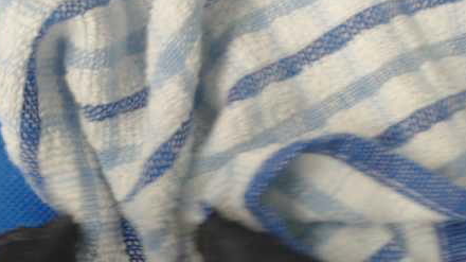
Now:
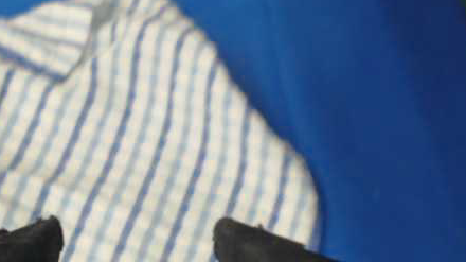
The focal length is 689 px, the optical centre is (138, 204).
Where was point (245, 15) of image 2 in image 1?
out of view
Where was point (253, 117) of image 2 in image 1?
out of view
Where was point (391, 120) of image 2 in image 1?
out of view
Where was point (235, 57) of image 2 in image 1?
out of view
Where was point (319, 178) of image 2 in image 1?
out of view
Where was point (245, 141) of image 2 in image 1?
out of view
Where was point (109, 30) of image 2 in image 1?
out of view
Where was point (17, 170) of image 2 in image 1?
out of view
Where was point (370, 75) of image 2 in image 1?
out of view
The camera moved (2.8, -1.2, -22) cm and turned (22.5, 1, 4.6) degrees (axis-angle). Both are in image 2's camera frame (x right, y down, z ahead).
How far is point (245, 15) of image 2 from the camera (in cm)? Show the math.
Match in image 1: out of view, so can't triangulate
Depth ≈ 46.8 cm
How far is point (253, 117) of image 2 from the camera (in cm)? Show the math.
Match in image 1: out of view, so can't triangulate
Depth ≈ 42.6 cm
